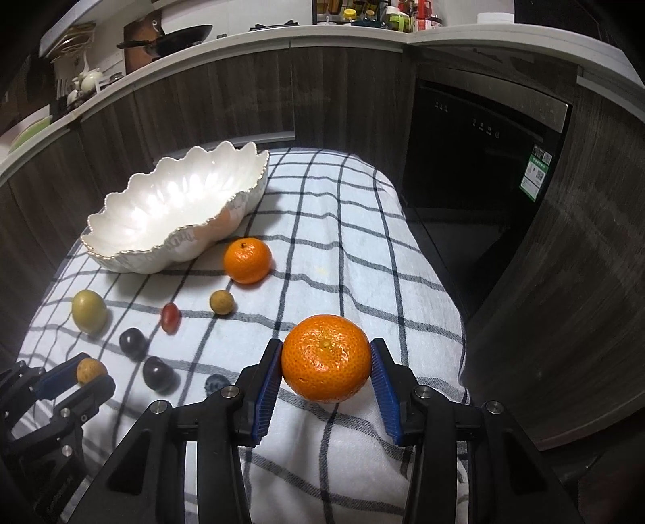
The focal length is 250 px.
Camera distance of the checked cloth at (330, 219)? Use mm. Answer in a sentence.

The distance from the camera to the checked cloth at (330, 219) is 279 millimeters.

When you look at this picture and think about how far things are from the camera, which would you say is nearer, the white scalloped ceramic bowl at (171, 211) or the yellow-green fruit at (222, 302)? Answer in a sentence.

Looking at the white scalloped ceramic bowl at (171, 211) and the yellow-green fruit at (222, 302), what sits nearer the lens is the yellow-green fruit.

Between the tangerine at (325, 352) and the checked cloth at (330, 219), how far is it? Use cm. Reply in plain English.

Straight-line distance, the checked cloth at (330, 219) to the tangerine at (325, 352): 20.4 centimeters.

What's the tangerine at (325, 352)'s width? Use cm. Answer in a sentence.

The real-world width of the tangerine at (325, 352) is close to 3.9 centimeters.

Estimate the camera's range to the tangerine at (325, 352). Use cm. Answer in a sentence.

The distance from the camera to the tangerine at (325, 352) is 10.1 centimeters.

